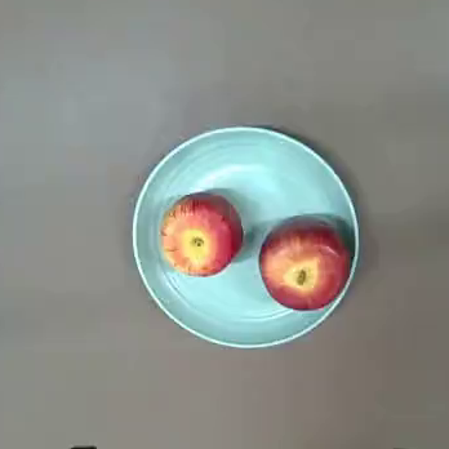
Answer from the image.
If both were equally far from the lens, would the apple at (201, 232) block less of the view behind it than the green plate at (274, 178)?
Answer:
yes
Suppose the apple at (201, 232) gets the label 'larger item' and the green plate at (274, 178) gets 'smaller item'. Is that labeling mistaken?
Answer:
yes
